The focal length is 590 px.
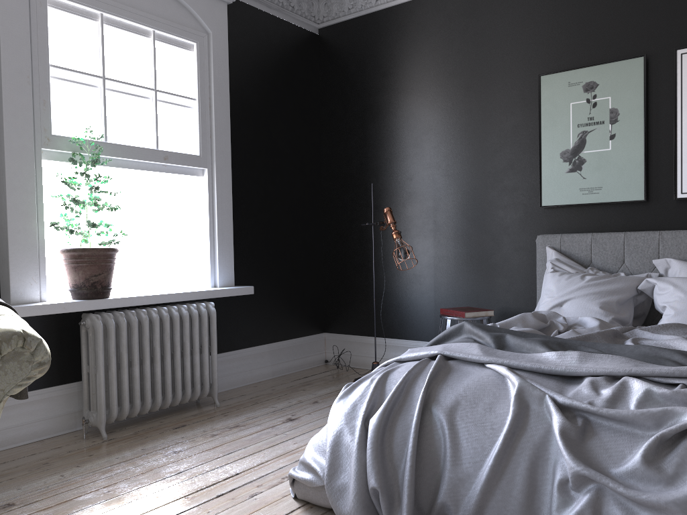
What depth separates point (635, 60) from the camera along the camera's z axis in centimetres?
440

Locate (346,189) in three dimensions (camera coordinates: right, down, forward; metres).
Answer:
(0.03, -0.82, 6.09)

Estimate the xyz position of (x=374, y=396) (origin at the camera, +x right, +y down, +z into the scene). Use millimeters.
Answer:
(136, 569, 2659)

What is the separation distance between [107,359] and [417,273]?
2.87 meters

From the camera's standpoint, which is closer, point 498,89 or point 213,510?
point 213,510

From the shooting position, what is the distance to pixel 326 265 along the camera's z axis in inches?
247

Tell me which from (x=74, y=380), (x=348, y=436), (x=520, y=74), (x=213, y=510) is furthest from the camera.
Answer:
(x=520, y=74)

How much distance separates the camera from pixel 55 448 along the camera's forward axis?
12.2ft

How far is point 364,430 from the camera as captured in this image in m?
2.52

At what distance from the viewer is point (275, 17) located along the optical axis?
5709mm

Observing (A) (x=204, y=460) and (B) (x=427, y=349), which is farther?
(A) (x=204, y=460)

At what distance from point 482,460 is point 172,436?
2.37 m

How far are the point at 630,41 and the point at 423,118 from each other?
5.89 ft

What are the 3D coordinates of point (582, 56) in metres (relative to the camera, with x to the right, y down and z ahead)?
(1.87, -1.67, 4.67)

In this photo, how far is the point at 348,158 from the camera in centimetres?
606

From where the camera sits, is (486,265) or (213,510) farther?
(486,265)

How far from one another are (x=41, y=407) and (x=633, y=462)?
355cm

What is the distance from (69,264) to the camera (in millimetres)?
3888

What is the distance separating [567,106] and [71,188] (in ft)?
12.2

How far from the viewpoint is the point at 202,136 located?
192 inches

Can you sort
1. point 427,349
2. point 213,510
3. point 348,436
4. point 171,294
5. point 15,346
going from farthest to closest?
point 171,294, point 427,349, point 213,510, point 348,436, point 15,346

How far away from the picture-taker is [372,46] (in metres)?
5.84

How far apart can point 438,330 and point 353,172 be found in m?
1.81
